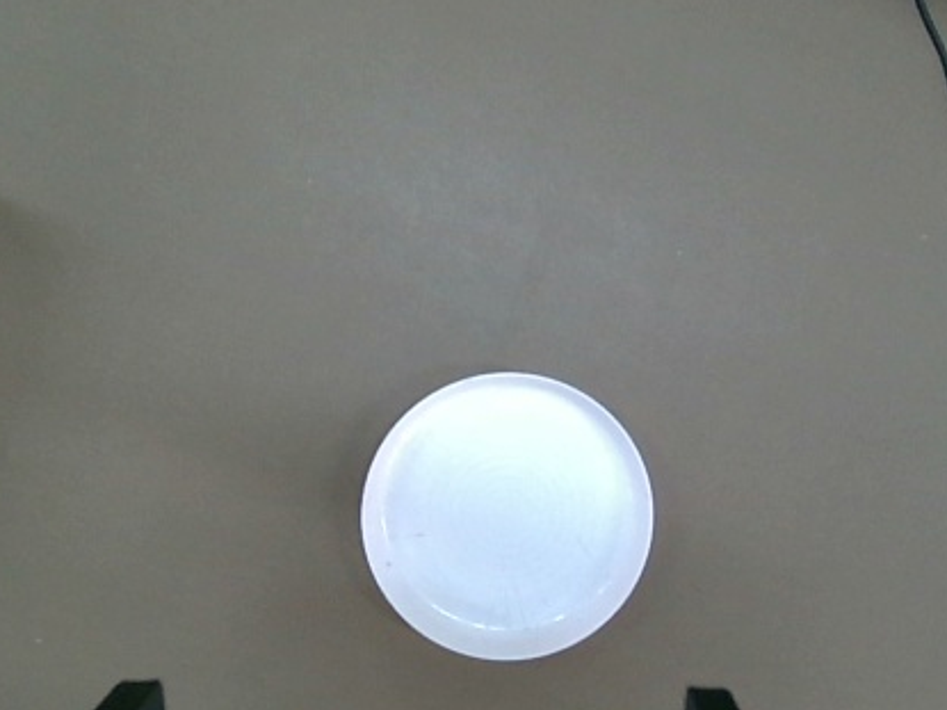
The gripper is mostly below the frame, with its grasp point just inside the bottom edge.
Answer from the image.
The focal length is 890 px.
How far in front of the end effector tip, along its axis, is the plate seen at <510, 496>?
Looking down the gripper's axis, the fingertips are behind the plate seen at <510, 496> by 15.8 inches.
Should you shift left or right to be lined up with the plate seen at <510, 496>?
In this image, the plate seen at <510, 496> sits on the gripper's right.
